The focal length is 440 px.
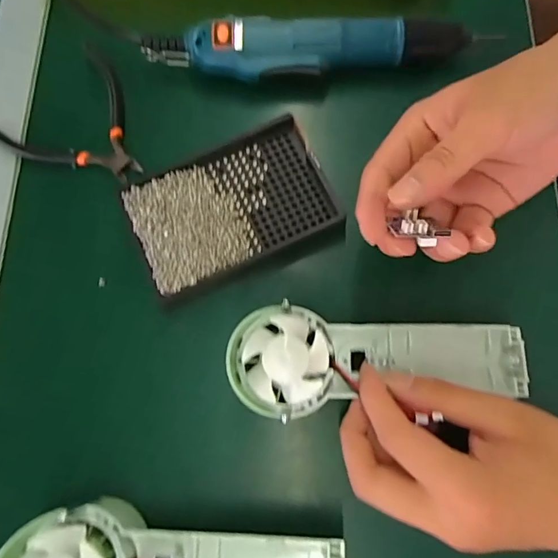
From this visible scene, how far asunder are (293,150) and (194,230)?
9.2 cm

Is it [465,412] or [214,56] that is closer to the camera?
[465,412]

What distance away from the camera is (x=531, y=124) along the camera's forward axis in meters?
0.210

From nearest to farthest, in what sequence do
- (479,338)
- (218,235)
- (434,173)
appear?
(434,173) → (479,338) → (218,235)

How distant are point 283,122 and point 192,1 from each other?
0.151 m

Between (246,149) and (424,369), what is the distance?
19.2cm

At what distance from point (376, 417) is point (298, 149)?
7.39 inches

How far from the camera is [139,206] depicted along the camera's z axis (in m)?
0.298

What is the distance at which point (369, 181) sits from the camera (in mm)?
231

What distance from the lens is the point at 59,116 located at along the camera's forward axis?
354 millimetres

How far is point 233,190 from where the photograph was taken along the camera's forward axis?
1.009 feet

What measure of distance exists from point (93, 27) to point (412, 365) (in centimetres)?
33.1

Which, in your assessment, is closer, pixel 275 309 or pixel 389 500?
pixel 389 500

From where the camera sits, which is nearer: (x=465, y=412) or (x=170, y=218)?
(x=465, y=412)

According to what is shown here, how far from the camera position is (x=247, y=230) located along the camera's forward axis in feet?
0.983

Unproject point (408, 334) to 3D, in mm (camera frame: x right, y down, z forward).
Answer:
(79, 34, 266)

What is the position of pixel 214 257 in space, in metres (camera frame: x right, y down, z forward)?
(-0.042, -0.014, 0.290)

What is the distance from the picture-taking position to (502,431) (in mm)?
222

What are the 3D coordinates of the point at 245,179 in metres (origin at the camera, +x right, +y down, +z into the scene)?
(-0.024, -0.071, 0.309)

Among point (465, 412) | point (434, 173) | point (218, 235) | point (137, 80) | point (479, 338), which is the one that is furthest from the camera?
point (137, 80)

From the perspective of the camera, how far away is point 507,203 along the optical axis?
0.248 meters

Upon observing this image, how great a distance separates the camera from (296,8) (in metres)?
0.377

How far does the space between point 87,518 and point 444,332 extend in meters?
0.227
